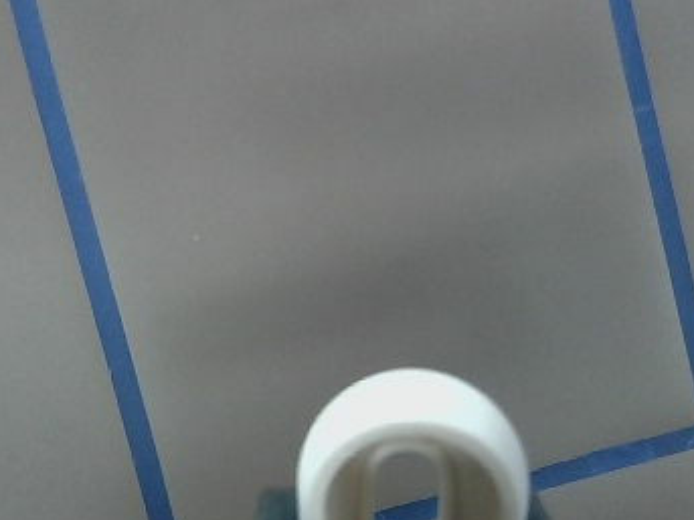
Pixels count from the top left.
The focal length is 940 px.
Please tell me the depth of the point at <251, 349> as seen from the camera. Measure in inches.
13.9
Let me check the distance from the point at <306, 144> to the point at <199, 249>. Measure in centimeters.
5.8
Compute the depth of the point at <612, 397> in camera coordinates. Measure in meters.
0.376
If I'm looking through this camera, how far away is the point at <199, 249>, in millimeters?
352
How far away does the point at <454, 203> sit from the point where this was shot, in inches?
14.6
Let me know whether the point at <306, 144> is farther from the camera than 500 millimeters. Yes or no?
No.
